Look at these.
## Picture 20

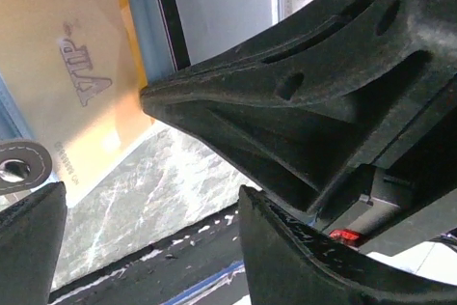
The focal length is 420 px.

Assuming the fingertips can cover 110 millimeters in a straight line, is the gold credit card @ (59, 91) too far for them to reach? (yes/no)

no

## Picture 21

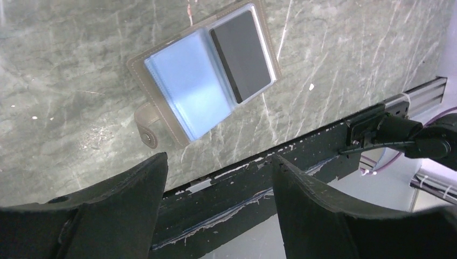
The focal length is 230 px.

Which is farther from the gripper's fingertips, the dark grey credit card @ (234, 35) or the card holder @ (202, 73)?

the dark grey credit card

